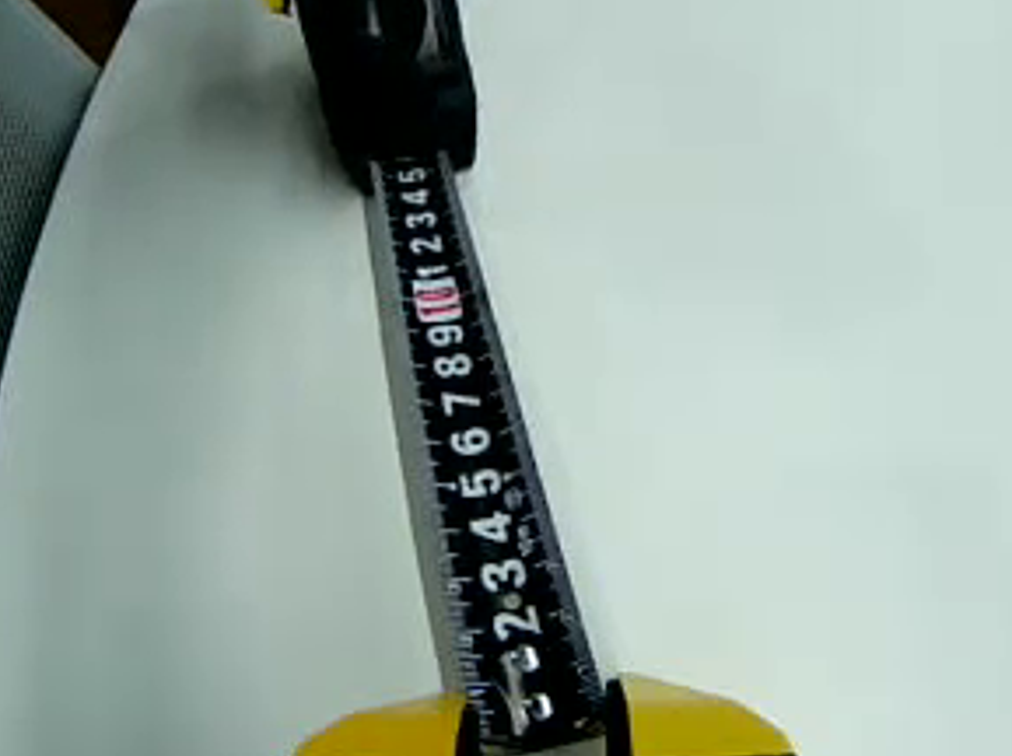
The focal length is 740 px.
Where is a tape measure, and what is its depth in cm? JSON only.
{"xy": [498, 586], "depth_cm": 13.4}
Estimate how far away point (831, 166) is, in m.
0.214
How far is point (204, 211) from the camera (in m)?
0.223
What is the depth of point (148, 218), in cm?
22.4
